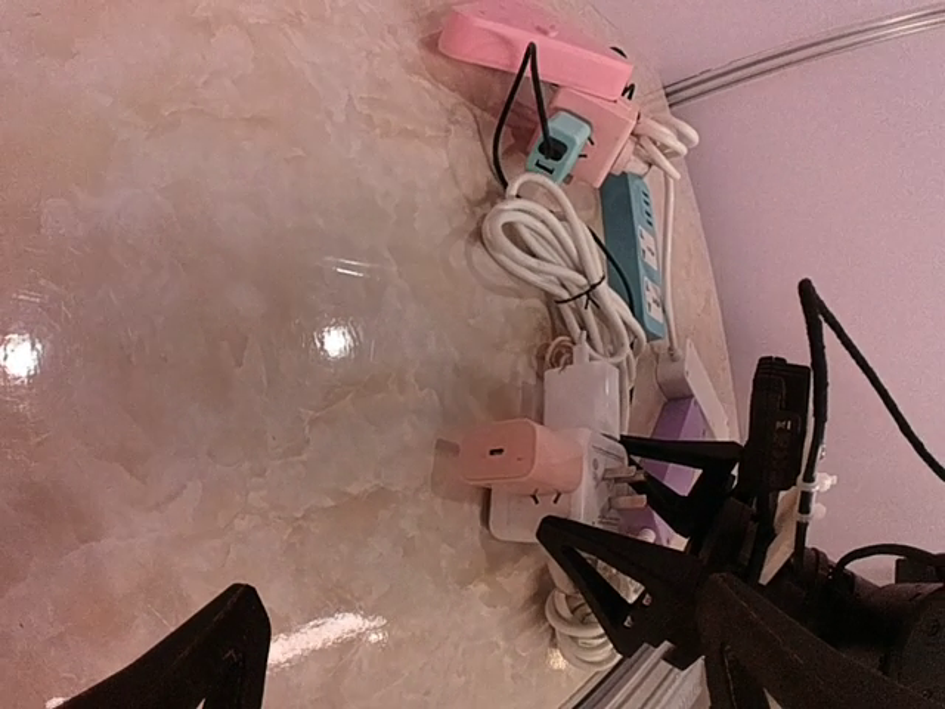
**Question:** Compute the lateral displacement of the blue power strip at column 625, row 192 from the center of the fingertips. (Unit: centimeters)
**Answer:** Best guess: 13.9 centimeters right.

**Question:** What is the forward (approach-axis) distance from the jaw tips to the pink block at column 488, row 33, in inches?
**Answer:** 10.6 inches or so.

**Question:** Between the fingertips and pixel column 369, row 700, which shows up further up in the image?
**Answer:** The fingertips are further up in the image.

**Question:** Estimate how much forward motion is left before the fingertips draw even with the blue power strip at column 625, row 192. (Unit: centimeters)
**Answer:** Close to 40.3 centimeters.

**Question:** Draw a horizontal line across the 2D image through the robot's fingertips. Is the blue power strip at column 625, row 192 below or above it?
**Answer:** The blue power strip at column 625, row 192 appears above the robot's fingertips in the 2D image.

